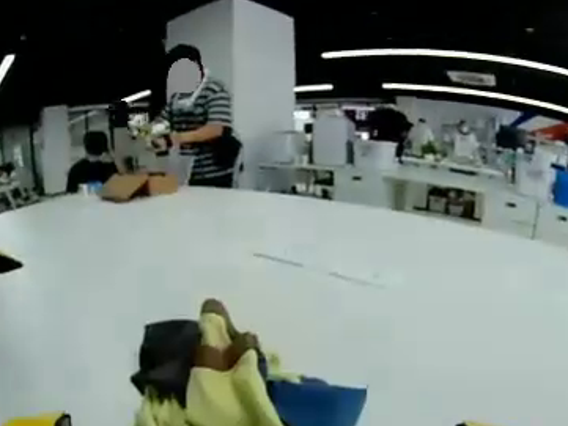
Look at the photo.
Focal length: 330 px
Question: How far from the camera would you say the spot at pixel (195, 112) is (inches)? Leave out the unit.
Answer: 64.4

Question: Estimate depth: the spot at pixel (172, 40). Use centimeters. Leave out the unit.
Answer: 332.5

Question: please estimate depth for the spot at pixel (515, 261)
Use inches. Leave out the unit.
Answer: 25.2

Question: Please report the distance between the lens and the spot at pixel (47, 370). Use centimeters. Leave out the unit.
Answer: 28.2

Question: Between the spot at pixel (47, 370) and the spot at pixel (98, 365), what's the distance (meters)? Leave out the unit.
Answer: 0.069

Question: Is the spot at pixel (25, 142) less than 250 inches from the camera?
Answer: yes

